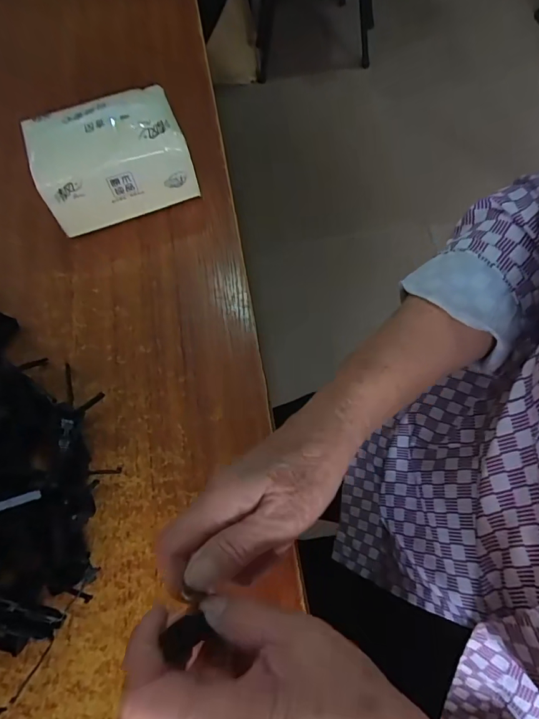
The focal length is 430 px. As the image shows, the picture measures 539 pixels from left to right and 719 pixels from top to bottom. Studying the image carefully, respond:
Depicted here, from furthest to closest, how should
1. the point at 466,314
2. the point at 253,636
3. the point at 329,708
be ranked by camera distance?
the point at 466,314 → the point at 253,636 → the point at 329,708

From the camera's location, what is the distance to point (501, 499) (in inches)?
10.44

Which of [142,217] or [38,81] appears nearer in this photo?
[142,217]

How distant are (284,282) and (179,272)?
899 mm

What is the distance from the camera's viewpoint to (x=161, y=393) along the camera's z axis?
35.2 cm

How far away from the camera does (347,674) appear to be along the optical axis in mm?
184

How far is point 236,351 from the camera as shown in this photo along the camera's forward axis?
359 millimetres

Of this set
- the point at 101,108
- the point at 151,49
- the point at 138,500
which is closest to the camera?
the point at 138,500

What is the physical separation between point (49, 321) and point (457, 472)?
0.361 meters

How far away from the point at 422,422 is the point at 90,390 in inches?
11.06

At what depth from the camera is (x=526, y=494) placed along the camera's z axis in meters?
0.253

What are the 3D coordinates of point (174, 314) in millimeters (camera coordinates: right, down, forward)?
(-83, -40, 380)

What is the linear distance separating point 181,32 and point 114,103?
0.255 m

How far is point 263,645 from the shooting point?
0.197m

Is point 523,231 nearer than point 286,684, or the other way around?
point 286,684

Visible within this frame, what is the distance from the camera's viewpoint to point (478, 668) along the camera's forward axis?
297mm

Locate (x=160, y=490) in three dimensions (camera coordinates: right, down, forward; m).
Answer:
(-0.081, 0.097, 0.320)

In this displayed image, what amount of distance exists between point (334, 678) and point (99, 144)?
401 mm

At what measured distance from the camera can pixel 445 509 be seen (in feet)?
1.061

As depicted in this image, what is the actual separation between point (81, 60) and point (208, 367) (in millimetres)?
514

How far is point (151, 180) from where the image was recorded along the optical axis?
391mm

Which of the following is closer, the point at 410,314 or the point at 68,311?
the point at 410,314

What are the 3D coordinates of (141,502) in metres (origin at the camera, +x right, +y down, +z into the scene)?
(-0.094, 0.105, 0.317)
